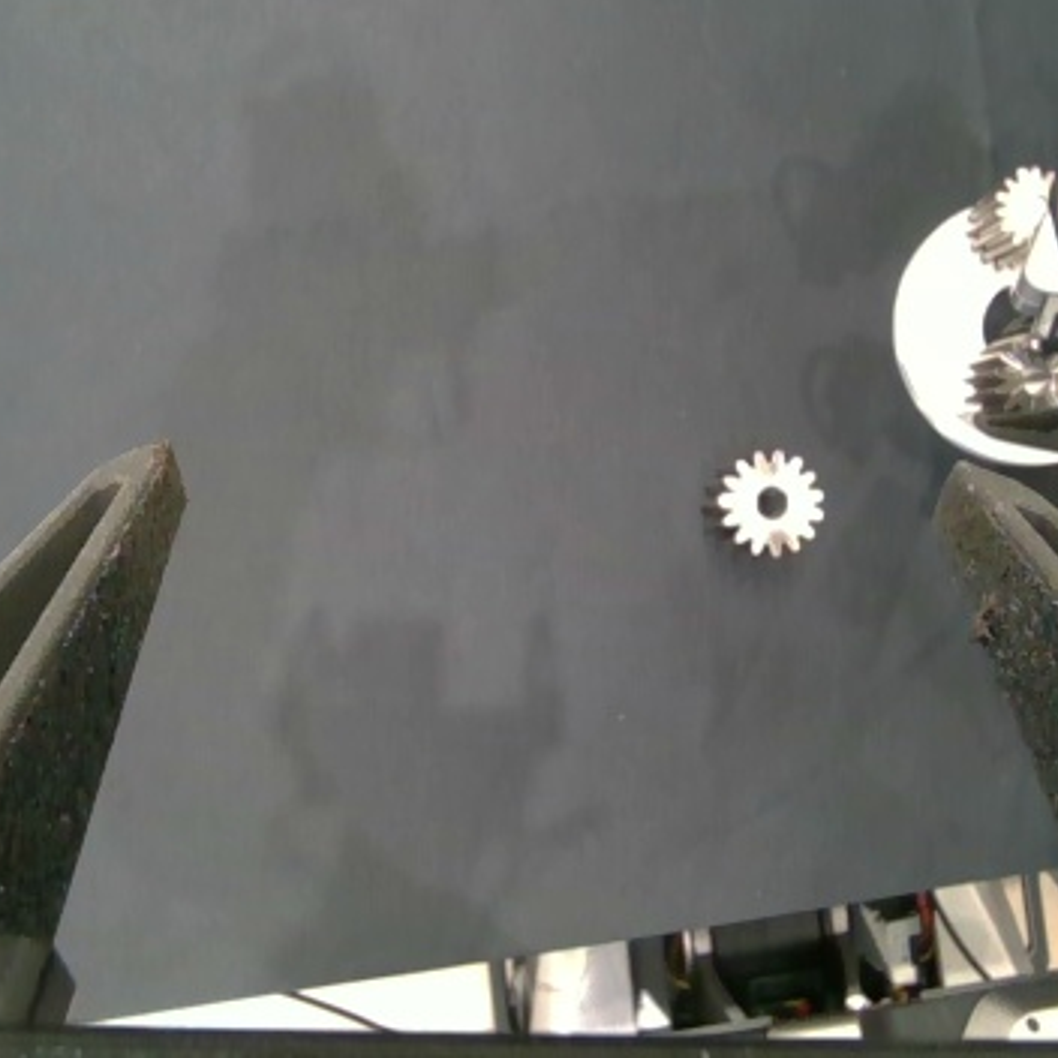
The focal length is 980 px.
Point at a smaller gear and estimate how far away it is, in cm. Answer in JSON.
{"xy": [770, 497], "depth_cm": 46.9}
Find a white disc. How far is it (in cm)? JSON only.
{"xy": [951, 287], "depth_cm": 50.4}
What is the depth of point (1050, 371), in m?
0.432
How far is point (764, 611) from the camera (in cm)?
48.9
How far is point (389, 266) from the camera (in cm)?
48.4
